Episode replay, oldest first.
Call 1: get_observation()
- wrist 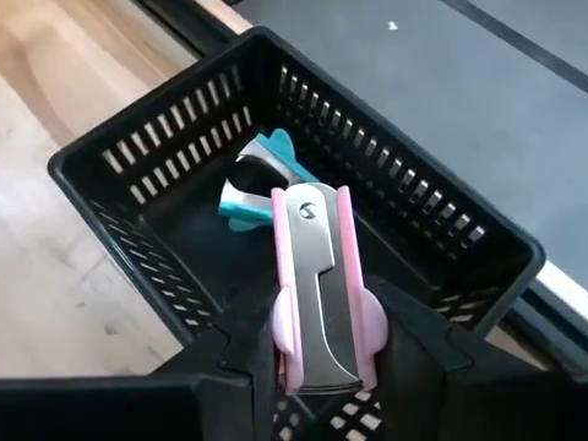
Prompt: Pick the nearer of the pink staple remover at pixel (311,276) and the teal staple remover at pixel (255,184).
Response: the pink staple remover

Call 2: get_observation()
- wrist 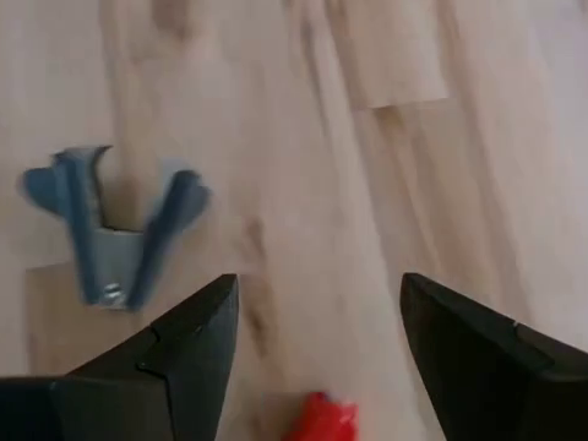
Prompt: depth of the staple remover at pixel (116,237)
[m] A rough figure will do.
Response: 0.14 m

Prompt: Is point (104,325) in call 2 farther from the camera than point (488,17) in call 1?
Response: no

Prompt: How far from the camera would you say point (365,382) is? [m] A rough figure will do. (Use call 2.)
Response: 0.15 m

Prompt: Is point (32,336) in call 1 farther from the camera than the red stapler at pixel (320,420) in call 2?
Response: yes

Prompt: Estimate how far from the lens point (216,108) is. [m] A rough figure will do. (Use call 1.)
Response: 0.18 m

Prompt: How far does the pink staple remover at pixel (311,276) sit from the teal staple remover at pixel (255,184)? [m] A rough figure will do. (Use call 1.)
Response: 0.09 m

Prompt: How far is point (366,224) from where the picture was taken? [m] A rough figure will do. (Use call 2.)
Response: 0.16 m

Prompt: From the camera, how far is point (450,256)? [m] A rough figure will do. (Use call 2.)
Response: 0.16 m

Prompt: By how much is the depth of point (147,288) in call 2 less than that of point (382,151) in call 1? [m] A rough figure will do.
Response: 0.02 m

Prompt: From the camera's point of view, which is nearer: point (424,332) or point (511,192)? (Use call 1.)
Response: point (424,332)

